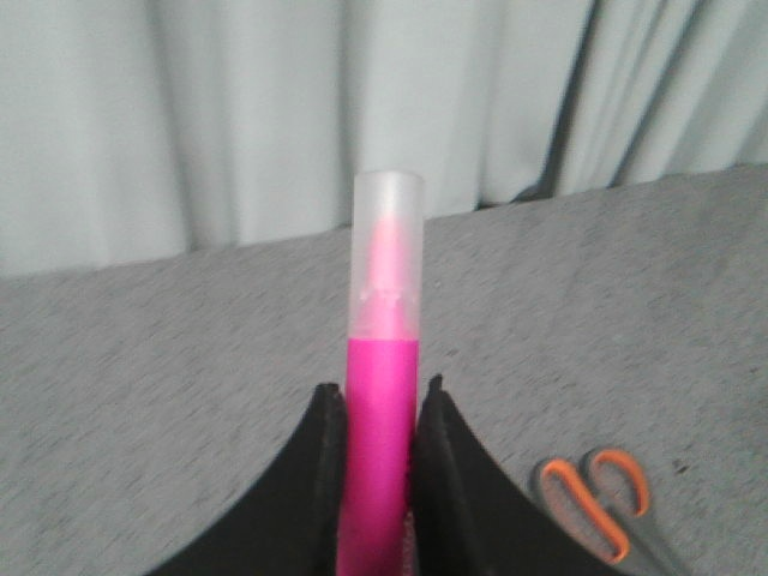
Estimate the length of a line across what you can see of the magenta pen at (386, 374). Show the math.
Real size: about 1.4 cm
Edges: (346, 372), (418, 376)
Size in the image = sqrt((418 - 346)^2 + (376 - 372)^2) = 72 px
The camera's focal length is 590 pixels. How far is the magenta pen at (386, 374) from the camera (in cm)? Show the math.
Depth = focal length * real size / size in the image = 590 * 1.4 / 72 = 11.5 cm
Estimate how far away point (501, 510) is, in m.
0.07
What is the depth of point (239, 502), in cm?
7.5
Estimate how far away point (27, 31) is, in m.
0.35
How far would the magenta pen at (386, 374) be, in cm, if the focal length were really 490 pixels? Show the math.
Depth = focal length * real size / size in the image = 490 * 1.4 / 72 = 9.5 cm
